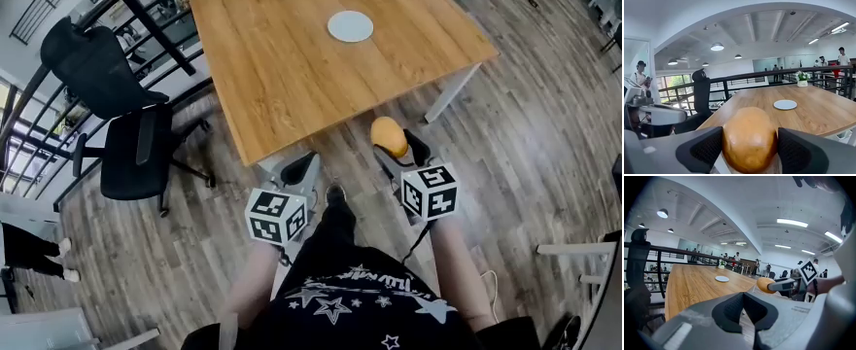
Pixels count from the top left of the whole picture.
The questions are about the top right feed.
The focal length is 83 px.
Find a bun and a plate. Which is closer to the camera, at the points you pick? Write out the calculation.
Bun: at (750, 139), depth ≈ 7.3 cm
Plate: at (785, 104), depth ≈ 54.0 cm
Depths: 7.3 < 54.0
Answer: bun
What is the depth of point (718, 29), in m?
3.812
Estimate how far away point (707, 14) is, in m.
1.165
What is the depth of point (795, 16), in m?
3.060
